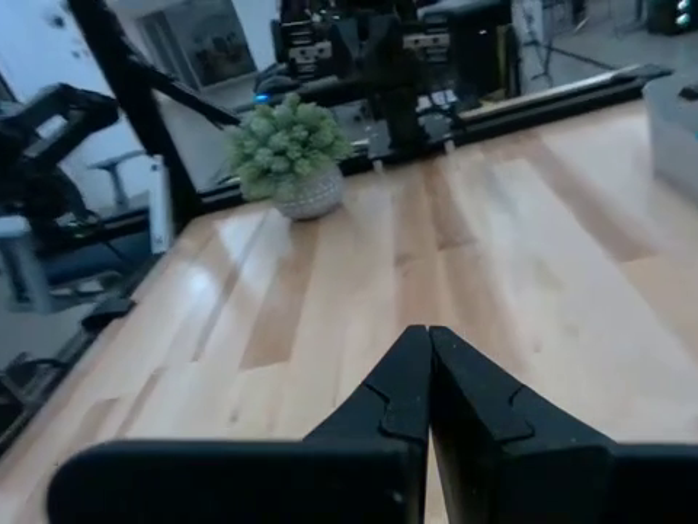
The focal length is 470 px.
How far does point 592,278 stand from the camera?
0.348 metres

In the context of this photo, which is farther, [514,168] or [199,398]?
[514,168]

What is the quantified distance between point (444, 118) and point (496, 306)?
0.431 metres

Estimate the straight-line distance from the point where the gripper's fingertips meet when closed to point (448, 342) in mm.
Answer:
16

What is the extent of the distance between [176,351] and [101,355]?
0.300 feet

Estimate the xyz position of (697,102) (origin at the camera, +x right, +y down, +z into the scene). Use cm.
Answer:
(34.7, -15.9, 44.1)

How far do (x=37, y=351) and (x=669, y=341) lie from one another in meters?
0.526

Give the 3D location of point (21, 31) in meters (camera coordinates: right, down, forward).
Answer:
(-2.323, -1.640, 3.518)

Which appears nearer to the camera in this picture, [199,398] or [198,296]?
[199,398]

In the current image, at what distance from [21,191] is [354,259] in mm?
587

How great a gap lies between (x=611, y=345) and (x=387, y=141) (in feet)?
1.639

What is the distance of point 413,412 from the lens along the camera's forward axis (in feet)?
0.213

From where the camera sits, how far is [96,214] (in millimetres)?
860

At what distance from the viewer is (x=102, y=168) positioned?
6.652 feet

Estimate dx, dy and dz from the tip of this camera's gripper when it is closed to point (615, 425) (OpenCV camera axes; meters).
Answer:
(0.124, 0.069, 0.133)

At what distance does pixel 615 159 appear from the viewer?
0.507m

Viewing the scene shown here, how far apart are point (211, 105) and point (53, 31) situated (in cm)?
380.6

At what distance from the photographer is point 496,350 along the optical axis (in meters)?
0.318

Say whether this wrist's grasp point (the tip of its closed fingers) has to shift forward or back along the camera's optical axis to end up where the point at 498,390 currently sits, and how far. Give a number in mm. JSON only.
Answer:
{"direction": "back", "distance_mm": 37}

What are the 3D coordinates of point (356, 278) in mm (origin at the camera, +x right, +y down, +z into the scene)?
(9, 16, 458)

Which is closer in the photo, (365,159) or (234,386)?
(234,386)

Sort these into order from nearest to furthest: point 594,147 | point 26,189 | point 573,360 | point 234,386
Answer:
point 573,360
point 234,386
point 594,147
point 26,189

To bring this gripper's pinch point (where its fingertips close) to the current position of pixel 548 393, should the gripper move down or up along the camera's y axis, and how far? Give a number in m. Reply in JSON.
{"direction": "down", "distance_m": 0.060}

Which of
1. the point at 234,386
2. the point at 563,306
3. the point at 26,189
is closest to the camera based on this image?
the point at 563,306

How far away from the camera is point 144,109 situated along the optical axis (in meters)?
0.690

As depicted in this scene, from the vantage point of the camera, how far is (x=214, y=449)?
0.118 ft

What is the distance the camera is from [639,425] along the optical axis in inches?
9.33
